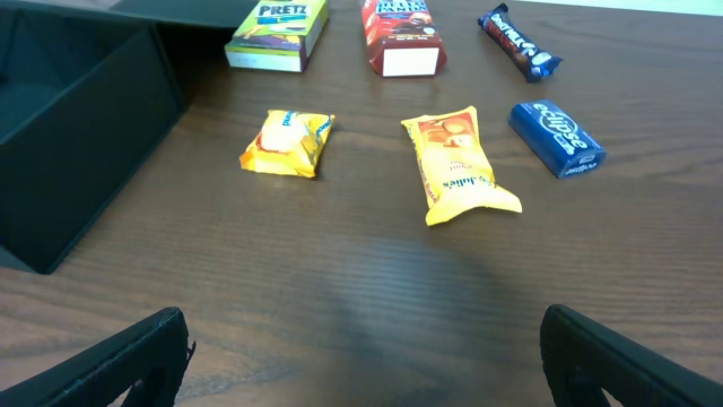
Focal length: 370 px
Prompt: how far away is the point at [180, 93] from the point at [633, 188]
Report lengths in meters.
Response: 0.395

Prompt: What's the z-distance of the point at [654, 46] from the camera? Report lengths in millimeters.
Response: 448

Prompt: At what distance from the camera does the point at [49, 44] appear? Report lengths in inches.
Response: 12.2

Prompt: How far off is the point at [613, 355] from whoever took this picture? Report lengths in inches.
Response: 2.7

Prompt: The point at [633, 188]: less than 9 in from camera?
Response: No

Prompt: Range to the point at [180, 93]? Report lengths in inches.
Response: 12.9

